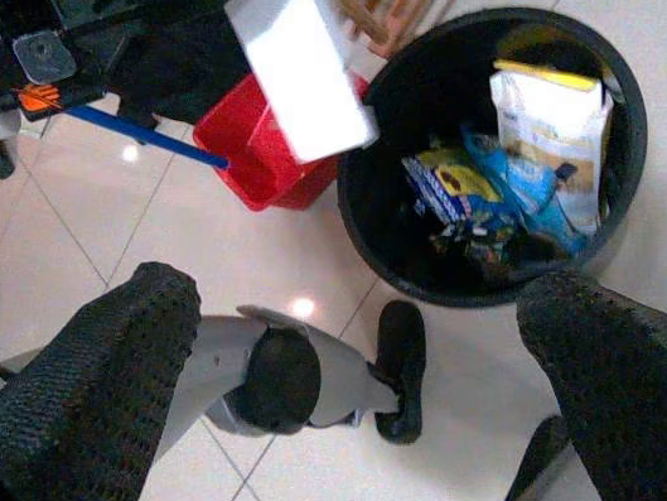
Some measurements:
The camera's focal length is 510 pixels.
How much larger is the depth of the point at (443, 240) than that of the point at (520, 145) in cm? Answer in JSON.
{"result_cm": 7.2}

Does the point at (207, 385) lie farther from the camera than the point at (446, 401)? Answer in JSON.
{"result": false}

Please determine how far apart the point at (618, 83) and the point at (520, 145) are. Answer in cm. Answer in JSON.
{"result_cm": 11.8}

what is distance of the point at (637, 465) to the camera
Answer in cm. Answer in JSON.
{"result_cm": 7.1}

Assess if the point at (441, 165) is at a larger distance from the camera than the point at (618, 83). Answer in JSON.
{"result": true}

